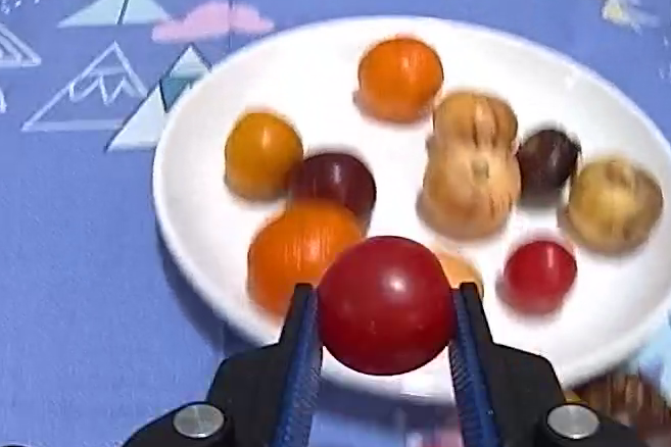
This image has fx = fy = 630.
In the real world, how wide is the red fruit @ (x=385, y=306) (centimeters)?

2.5 cm

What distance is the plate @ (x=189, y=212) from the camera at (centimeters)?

26.0 cm

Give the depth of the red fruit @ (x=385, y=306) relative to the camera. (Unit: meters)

0.108 m

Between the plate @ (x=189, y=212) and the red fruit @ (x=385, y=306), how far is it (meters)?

0.173 m

